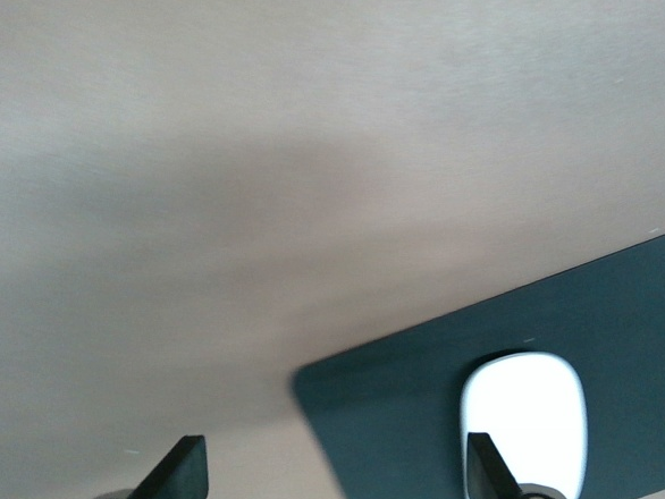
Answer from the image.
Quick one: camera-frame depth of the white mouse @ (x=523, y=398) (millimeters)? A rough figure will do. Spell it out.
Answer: two hundred seventeen millimetres
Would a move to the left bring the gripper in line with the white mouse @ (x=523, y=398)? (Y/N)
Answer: N
